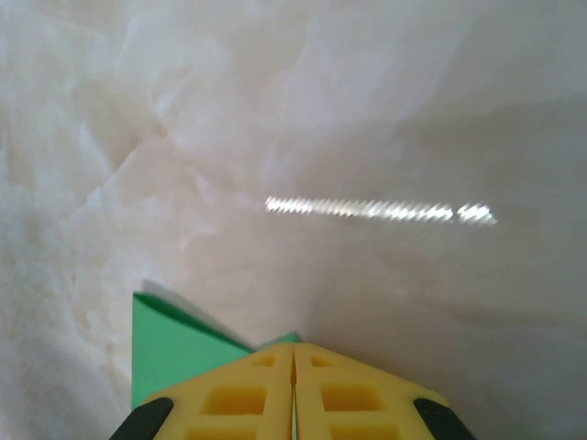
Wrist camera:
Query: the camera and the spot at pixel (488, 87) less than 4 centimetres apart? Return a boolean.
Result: False
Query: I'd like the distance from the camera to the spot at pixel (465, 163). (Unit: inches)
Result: 2.7 inches
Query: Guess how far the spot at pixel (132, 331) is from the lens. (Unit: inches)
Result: 5.2 inches
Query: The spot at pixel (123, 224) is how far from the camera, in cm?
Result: 13.0 centimetres
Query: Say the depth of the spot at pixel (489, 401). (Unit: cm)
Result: 7.4 centimetres
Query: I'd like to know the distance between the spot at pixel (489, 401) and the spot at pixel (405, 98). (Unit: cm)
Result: 6.5 centimetres
